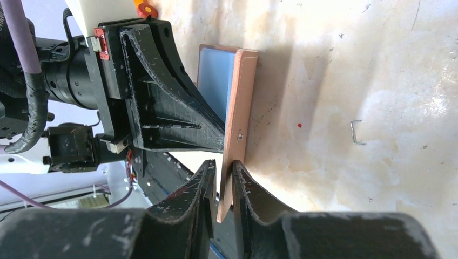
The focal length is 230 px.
(1) What distance lies between the tan leather and the tips of the gripper in inches? A rough figure will do.
Solution: 1 inch
